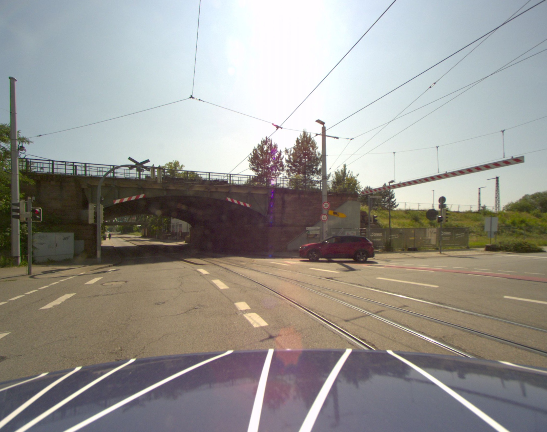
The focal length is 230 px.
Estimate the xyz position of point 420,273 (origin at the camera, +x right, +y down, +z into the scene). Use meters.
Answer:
(5.92, 2.35, 9.16)

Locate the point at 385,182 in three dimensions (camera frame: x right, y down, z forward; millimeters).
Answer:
(31083, -9017, 65261)

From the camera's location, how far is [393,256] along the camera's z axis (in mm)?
16558

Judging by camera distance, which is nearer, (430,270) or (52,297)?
(52,297)

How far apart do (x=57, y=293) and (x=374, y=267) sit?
1253 centimetres

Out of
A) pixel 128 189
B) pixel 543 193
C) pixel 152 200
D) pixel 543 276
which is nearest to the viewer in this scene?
pixel 543 276

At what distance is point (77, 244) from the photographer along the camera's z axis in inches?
625

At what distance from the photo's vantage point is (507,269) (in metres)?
10.1

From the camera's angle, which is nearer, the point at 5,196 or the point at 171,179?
the point at 5,196

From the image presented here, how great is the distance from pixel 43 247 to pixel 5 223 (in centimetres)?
290

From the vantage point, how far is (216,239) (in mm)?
31115

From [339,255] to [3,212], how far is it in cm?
2122

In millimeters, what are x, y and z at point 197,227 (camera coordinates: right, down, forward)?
(-12377, 2018, 37339)

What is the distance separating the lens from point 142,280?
28.3 ft

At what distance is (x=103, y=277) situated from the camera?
9.91 metres

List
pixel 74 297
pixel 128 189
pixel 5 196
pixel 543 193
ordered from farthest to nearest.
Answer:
pixel 543 193
pixel 128 189
pixel 5 196
pixel 74 297

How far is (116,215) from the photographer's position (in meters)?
29.4

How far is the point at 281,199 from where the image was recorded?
70.0ft

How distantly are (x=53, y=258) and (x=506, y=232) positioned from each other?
2114 inches

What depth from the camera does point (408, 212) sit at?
1712 inches

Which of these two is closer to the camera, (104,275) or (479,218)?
(104,275)

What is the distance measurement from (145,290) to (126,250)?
80.0 ft

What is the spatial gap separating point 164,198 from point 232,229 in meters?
8.90
